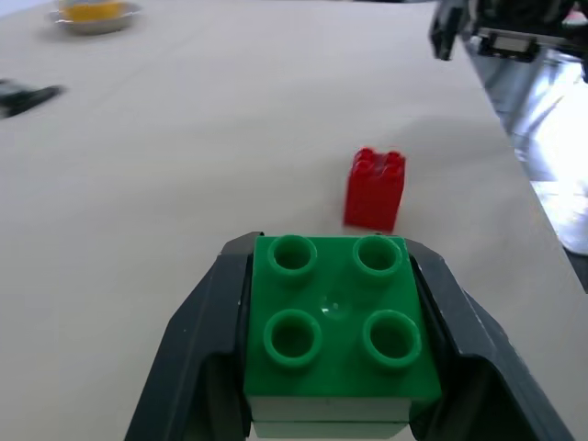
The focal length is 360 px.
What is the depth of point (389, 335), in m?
0.065
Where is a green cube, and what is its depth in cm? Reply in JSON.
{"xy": [334, 322], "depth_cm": 6.6}
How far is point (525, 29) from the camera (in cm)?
22.8
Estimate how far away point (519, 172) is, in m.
0.277
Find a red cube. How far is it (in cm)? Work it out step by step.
Pixel: (376, 188)
Edges: (367, 229), (380, 153)
Span in the image = sqrt((380 - 367)**2 + (229 - 153)**2) = 77 px
True span ~ 4.8 cm
Depth = focal length * true span / span in the image = 360 * 4.8 / 77 = 22.4 cm
